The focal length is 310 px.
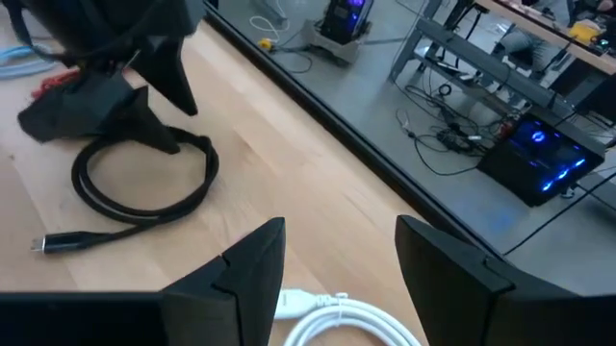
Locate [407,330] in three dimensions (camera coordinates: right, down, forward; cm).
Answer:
(7.5, 12.1, 24.0)

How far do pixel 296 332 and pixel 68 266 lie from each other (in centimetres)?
16.2

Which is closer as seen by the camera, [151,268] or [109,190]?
[151,268]

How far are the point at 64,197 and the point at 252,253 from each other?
9.68 inches

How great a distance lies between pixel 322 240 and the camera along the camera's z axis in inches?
11.63

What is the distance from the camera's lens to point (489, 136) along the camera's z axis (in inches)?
97.73

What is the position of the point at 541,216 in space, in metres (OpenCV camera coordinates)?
(1.588, 0.293, 2.127)

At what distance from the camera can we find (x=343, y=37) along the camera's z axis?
2633 millimetres

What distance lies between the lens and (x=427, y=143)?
2.296 meters

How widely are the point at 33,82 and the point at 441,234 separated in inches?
15.80

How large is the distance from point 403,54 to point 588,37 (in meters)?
1.260

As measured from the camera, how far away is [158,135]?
26.7 cm

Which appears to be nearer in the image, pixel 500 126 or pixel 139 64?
pixel 139 64

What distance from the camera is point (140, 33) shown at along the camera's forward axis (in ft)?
0.749

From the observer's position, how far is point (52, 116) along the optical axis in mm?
188

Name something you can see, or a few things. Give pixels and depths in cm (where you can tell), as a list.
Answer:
- white cable [327,322]
- black coil [145,183]: 27.5 cm

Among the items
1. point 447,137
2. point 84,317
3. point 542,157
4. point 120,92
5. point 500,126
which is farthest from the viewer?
point 500,126

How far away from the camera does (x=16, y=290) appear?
0.636 ft
